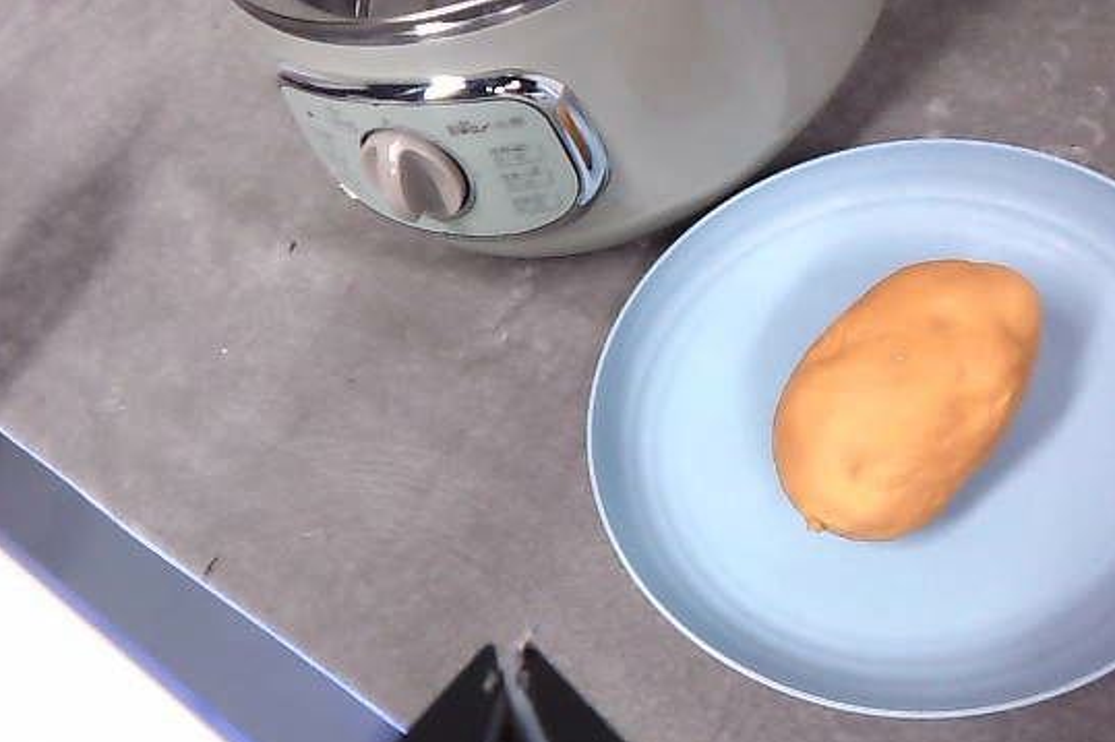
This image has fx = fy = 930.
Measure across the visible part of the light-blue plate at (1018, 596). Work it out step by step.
Physical size: about 19.8 cm
Edge pixels: (870, 147), (870, 712)
Apparent size = 712 - 147 = 565 px
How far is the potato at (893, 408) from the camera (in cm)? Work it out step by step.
Physical size: about 9.3 cm
Edge pixels: (804, 513), (1012, 269)
Apparent size = sqrt((1012 - 804)^2 + (513 - 269)^2) = 321 px
Depth = focal length * physical size / apparent size = 930 * 9.3 / 321 = 26.9 cm
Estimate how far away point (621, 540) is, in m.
0.33
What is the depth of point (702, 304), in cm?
35.5
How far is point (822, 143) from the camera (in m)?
0.37
